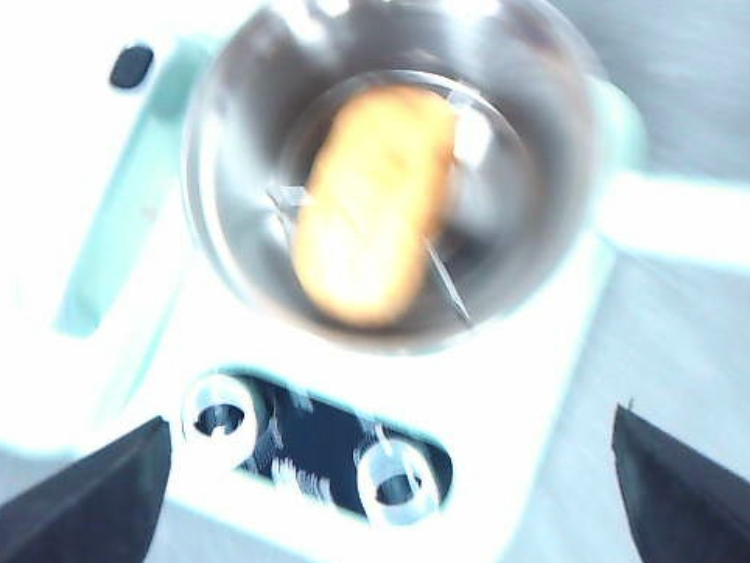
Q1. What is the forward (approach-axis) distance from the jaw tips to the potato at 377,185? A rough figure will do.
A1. About 15 centimeters along the axis.

